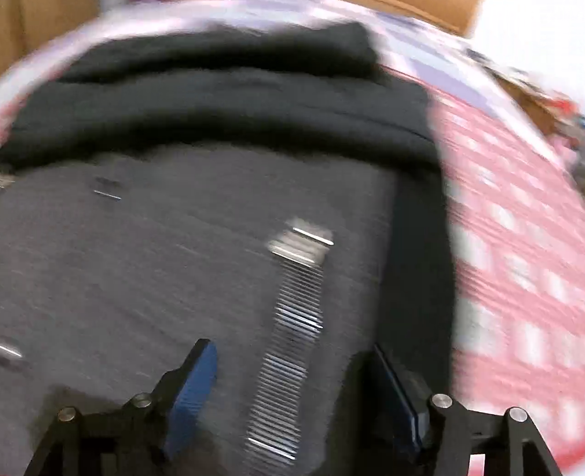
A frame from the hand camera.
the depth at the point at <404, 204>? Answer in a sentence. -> I'd estimate 0.170 metres.
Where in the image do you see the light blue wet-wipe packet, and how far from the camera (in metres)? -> I can't spot any light blue wet-wipe packet.
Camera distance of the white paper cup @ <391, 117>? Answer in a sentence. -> I can't see the white paper cup here.
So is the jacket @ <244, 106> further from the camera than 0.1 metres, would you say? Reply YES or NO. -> YES
